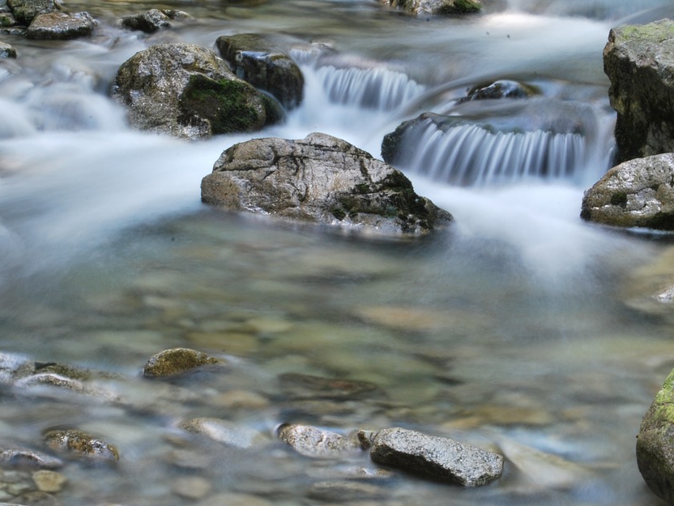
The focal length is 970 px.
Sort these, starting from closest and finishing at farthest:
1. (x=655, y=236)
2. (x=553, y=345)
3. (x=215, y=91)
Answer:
(x=553, y=345)
(x=655, y=236)
(x=215, y=91)

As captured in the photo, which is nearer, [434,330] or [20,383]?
[20,383]

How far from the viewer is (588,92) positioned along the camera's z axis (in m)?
8.83

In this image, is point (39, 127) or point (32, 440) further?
point (39, 127)

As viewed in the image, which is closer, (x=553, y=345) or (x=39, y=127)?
(x=553, y=345)

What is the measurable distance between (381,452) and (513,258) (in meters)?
3.16

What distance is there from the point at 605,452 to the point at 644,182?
3385 mm

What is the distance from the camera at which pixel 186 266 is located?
6.18 meters

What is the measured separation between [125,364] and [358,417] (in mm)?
1208

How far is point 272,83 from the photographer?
961 cm

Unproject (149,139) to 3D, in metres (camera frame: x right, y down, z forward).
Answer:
(-1.75, -1.05, 8.95)

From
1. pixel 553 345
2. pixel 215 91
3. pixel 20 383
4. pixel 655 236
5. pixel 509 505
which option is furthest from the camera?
pixel 215 91

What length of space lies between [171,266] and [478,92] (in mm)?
4052

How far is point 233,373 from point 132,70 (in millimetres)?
5311

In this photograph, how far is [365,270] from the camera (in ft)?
20.4

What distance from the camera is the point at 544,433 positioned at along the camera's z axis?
4.25 meters

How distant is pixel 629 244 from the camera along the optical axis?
683 centimetres

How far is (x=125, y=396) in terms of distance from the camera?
171 inches

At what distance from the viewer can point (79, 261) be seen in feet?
20.6

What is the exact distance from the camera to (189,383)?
176 inches

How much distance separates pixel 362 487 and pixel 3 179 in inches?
203

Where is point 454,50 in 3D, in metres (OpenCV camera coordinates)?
(1.26, -2.18, 10.43)

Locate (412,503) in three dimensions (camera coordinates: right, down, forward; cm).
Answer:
(29, 94, 367)
